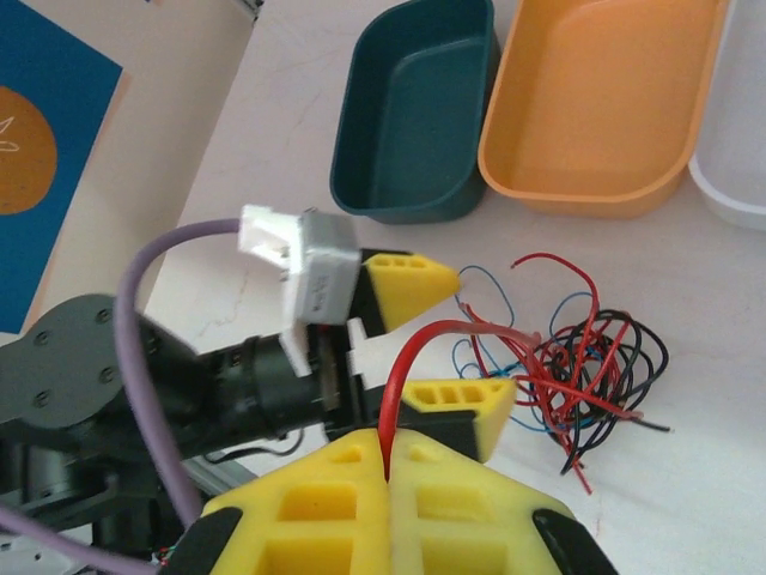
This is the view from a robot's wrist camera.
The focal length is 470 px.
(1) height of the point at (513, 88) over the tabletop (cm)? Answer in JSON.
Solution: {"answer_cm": 4}
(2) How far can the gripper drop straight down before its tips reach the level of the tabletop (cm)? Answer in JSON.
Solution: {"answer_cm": 34}
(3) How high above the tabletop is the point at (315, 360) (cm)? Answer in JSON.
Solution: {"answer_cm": 23}
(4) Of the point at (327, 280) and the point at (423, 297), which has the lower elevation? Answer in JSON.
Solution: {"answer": "point at (423, 297)"}
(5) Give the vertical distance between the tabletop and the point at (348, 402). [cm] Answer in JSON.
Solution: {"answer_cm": 22}
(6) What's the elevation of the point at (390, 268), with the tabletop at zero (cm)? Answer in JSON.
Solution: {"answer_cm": 18}
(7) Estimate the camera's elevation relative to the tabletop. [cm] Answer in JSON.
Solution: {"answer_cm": 42}
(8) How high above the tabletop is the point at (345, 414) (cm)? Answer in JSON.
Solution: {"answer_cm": 22}
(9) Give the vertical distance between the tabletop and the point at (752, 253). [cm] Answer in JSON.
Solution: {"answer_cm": 0}
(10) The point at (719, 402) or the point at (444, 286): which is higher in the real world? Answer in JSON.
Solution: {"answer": "point at (444, 286)"}
